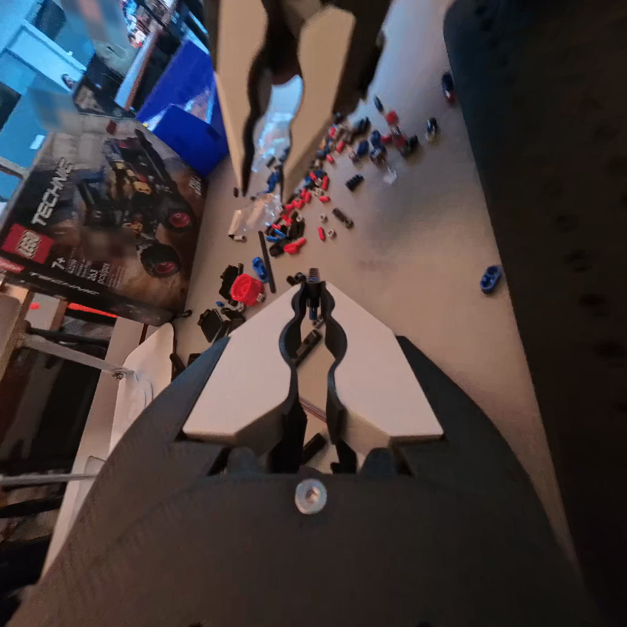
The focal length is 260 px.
I need to know: is the surface at 68,275 over 0.43 metres from the camera? True or false?
false

What's the camera's distance to the surface at 245,388?
approximately 0.075 metres

How distant is the surface at 68,275 from the surface at 251,235?
approximately 0.201 metres

In terms of distance to the camera, which is greater: the surface at 218,13 or the surface at 251,235?
the surface at 251,235

Identify whichever of the surface at 90,72 and the surface at 187,603 lies farther from the camera.
the surface at 90,72

what is distance of the surface at 41,371 to the camera
approximately 1.049 metres

